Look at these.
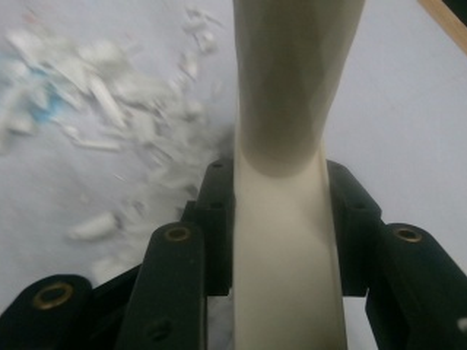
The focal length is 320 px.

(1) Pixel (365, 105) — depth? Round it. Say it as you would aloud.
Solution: twenty-four centimetres
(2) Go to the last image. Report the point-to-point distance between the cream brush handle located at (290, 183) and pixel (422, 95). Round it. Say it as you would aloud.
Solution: twenty-four centimetres
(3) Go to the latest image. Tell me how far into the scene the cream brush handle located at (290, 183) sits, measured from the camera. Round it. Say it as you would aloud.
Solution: nine centimetres
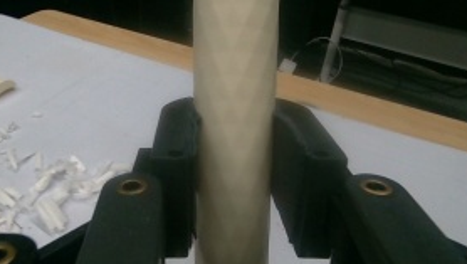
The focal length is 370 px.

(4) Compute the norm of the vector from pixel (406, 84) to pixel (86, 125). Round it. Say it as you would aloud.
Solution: one hundred sixty-four centimetres
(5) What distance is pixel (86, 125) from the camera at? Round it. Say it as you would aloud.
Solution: thirty-nine centimetres
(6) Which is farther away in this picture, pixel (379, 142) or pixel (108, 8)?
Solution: pixel (108, 8)
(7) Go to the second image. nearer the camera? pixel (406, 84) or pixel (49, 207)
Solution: pixel (49, 207)
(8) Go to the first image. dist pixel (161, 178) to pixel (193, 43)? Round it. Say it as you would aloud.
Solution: ten centimetres
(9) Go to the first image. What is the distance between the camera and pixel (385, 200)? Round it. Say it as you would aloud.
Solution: twenty centimetres
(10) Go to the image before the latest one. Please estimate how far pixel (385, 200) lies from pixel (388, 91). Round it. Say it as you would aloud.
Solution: ten centimetres
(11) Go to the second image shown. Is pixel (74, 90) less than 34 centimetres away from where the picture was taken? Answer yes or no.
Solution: no
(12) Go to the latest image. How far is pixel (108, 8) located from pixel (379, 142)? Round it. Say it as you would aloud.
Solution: one hundred twenty-nine centimetres
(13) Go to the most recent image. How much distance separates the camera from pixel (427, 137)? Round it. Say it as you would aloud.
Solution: forty-four centimetres
